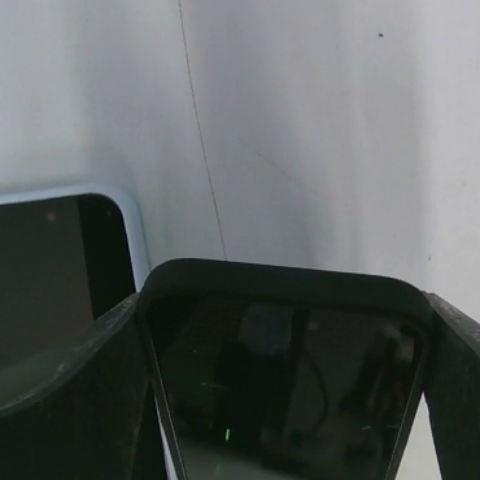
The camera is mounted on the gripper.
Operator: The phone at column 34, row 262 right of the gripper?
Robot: Nope.
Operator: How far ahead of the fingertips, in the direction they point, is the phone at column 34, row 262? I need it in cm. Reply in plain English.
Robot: The gripper's remaining advance to be level with the phone at column 34, row 262 is 3.0 cm.
